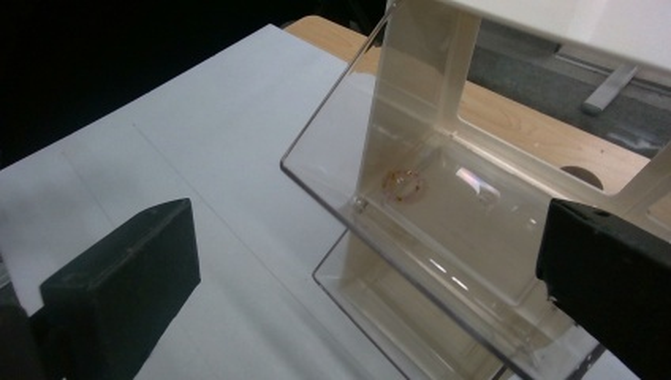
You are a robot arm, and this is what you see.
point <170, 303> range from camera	7.6 centimeters
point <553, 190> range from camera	21.7 centimeters
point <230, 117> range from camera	48.1 centimeters
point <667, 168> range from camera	17.0 centimeters
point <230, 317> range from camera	31.8 centimeters
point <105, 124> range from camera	49.5 centimeters
